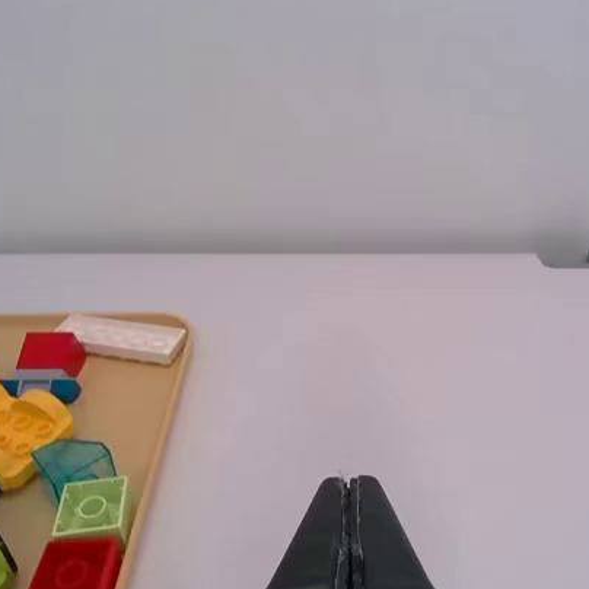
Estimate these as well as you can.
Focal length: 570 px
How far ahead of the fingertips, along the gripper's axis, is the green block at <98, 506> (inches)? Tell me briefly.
Estimated 5.6 inches.

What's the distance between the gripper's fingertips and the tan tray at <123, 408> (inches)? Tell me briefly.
About 12.5 inches.

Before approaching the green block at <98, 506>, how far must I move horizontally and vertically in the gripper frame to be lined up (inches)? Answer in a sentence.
Go 4.9 inches left and 5.8 inches down.

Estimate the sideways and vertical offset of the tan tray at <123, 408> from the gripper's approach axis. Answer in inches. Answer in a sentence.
It's 5.7 inches left and 6.1 inches down in the gripper's frame.

